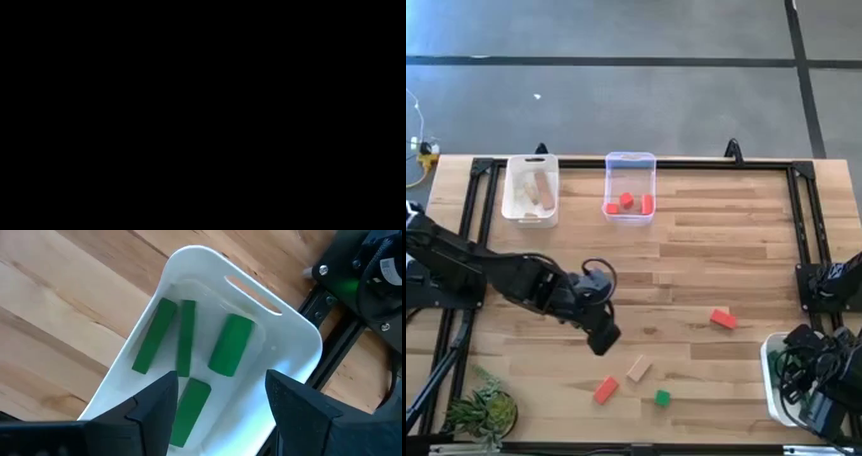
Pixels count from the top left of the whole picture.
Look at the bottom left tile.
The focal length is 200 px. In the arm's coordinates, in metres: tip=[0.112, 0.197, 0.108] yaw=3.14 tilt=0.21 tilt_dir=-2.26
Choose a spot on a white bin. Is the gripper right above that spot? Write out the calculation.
White bin: at (207, 380)
Where the gripper would land: (200, 339)
Error right in the image ≈ 0.008 m
Error up in the image ≈ -0.049 m
Image right, in the arm's axes = (cos(yaw), sin(yaw)) = (cos(3.14), sin(3.14)) = (-1.000, 0.002)
Image up, in the arm's axes = (-sin(yaw), cos(yaw)) = (-0.002, -1.000)
Move = error right * image right + error up * image up = 0.008 * (-1.000, 0.002) + (-0.049) * (-0.002, -1.000) = (-0.008, 0.049) m
Target = tip + move = (0.112, 0.197) + (-0.008, 0.049) = (0.104, 0.246) m
Length of the move = sqrt((-0.008)^2 + 0.049^2) = 0.050 m
Lined up (within 0.02 m)? 0.050 >= 0.02, so no
